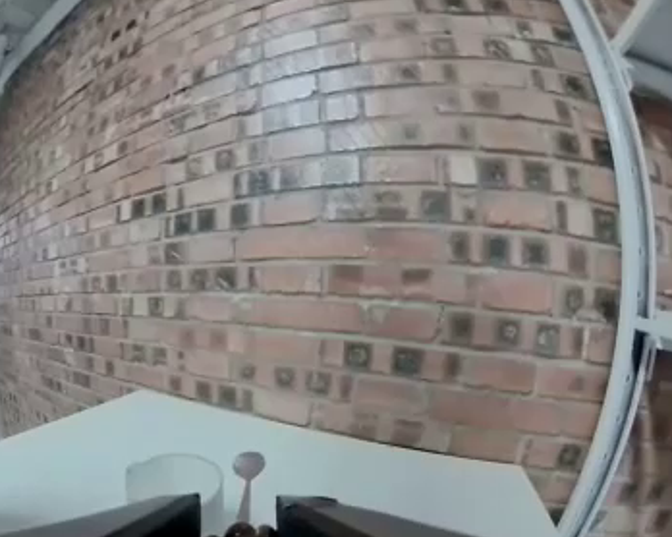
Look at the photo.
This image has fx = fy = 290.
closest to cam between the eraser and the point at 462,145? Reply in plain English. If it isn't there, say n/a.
n/a
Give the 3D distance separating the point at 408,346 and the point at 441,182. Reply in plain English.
Somewhere around 265 mm.
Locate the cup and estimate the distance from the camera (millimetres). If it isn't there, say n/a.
168,485, 185 mm
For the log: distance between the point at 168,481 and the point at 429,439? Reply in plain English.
Around 422 mm.
